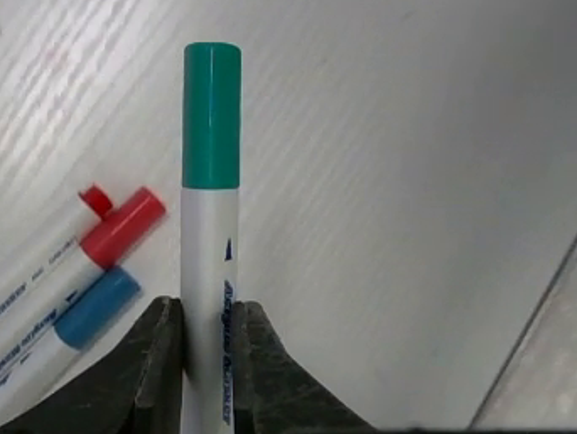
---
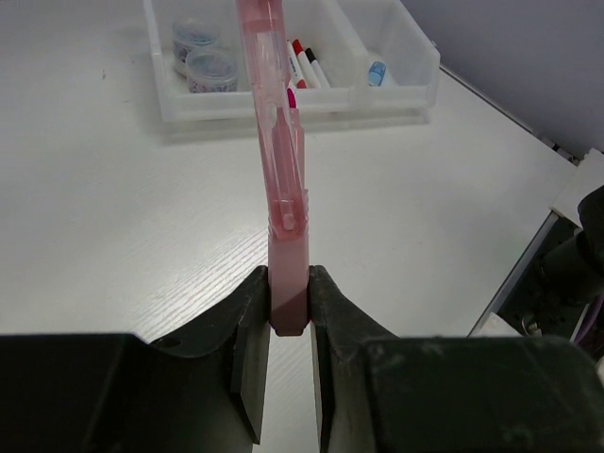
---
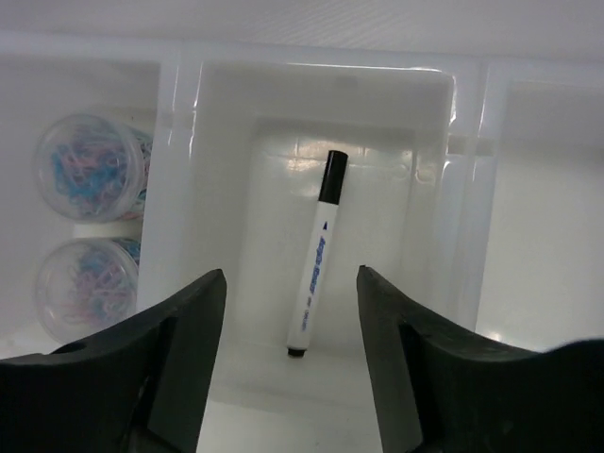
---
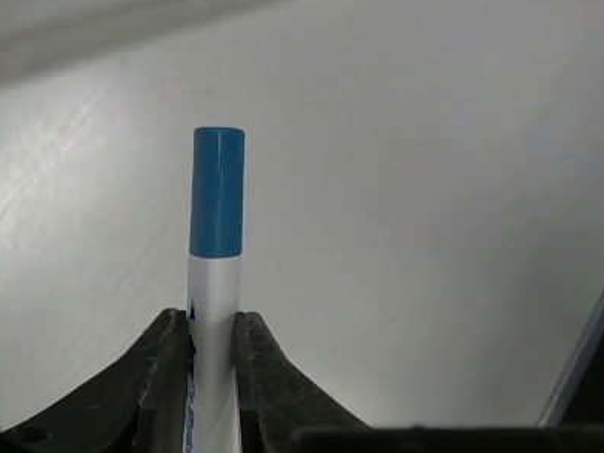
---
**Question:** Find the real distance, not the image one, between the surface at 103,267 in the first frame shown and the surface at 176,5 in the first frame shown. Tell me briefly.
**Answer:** Looks like 9.5 cm.

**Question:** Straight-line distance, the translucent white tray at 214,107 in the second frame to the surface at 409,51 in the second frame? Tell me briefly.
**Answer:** It's about 30.4 cm.

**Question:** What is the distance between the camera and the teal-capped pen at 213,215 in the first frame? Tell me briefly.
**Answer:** Depth: 13.2 cm.

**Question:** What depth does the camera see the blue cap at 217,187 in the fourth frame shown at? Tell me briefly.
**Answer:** 13.6 cm, roughly.

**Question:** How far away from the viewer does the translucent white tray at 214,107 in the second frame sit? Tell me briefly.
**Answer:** Maybe 40.5 cm.

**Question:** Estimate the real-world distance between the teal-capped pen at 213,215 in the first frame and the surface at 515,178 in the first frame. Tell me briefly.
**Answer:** Best guess: 14.8 cm.

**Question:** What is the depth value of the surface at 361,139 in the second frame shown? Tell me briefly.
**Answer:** Approximately 48.2 cm.

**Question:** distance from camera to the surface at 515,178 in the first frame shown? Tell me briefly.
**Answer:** The camera is 24.3 cm from the surface at 515,178 in the first frame shown.

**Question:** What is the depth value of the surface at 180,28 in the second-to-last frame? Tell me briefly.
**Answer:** Roughly 24.0 cm.

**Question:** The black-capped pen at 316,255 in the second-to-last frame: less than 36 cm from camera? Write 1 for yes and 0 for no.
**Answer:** 1

